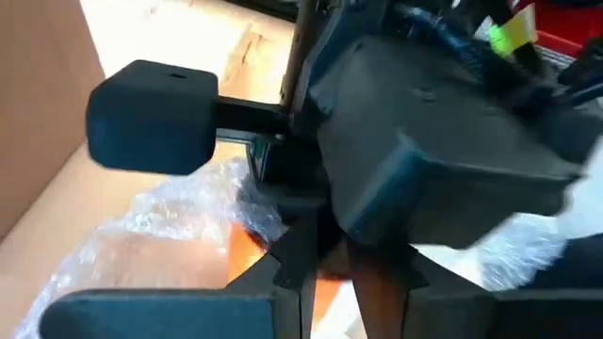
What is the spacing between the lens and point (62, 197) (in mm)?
258

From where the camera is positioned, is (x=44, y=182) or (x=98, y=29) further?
(x=98, y=29)

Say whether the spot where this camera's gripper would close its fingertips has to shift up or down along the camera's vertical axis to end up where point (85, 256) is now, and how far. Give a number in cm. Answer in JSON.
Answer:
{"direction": "down", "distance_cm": 3.9}

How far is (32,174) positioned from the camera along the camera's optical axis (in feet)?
0.754

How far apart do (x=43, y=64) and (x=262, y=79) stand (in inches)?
10.25

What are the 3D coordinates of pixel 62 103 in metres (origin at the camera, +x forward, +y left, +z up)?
(0.239, 0.192, 0.055)

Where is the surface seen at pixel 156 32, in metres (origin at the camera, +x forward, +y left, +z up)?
(0.440, 0.214, 0.204)

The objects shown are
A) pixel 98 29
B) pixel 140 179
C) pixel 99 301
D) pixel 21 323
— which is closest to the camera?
pixel 99 301

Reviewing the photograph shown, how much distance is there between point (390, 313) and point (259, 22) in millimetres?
567

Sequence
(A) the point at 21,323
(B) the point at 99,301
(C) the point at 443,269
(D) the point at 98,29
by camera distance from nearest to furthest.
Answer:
1. (B) the point at 99,301
2. (C) the point at 443,269
3. (A) the point at 21,323
4. (D) the point at 98,29

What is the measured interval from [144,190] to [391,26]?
0.257 m

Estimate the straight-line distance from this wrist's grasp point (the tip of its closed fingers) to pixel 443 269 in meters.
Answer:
0.048

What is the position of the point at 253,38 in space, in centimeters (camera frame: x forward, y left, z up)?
(50.0, 8.3, 22.1)

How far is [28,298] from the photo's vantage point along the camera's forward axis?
0.209 meters

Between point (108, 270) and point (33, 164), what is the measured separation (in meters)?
0.102

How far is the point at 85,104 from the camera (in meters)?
0.267

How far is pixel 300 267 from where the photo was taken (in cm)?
6.6

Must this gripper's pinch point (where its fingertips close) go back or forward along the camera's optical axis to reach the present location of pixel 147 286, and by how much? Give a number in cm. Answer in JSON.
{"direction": "forward", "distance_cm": 10.5}

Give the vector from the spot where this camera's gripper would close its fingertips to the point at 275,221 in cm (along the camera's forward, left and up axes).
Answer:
(2.7, 2.3, -0.3)

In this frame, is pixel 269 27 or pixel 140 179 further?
pixel 269 27

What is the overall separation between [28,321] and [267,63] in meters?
0.393

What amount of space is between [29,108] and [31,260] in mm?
111

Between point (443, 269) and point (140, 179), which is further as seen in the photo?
point (140, 179)

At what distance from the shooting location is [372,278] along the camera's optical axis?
0.255 feet

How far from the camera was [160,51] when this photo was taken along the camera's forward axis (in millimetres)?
414

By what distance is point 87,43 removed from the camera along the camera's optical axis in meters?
0.251

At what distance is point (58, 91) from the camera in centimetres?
23.3
